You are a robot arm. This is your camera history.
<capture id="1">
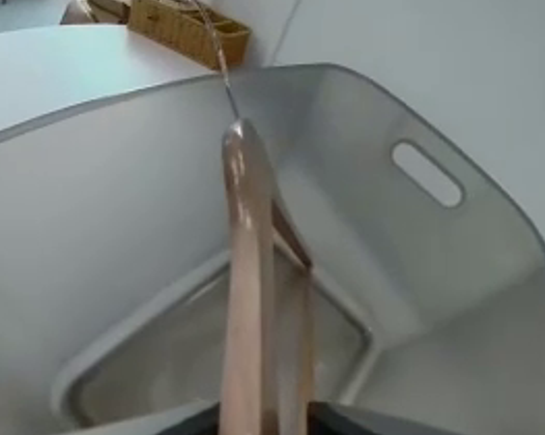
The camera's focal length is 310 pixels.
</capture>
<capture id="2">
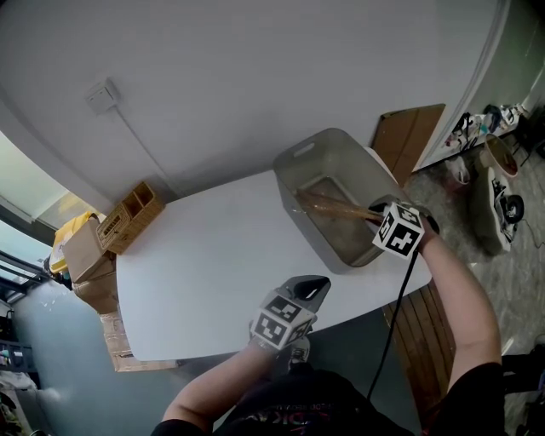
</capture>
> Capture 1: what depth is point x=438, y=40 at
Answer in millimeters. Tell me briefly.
454 millimeters.
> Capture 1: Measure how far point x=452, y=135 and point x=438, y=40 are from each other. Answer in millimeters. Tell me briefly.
Best guess: 162 millimeters.
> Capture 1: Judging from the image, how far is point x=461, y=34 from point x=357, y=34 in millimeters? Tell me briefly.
Around 197 millimeters.
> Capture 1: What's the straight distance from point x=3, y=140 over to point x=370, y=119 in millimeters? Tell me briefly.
About 286 millimeters apart.
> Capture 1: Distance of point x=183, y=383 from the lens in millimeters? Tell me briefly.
I'd estimate 282 millimeters.
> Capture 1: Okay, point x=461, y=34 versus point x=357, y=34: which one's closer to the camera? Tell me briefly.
Point x=461, y=34.
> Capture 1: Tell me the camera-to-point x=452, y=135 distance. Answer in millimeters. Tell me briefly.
Approximately 485 millimeters.
